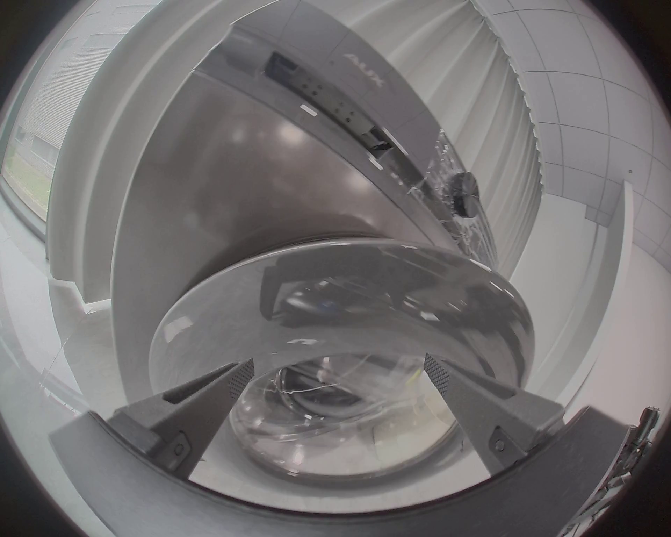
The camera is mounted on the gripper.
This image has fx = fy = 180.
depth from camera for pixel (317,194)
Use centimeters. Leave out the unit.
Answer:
14.0
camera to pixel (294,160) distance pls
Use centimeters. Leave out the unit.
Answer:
12.2
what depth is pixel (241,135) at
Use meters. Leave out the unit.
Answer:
0.101
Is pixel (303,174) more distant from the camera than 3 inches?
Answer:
Yes.
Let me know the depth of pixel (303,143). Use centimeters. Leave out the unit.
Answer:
11.8
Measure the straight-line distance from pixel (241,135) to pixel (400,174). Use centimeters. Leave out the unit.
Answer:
13.8
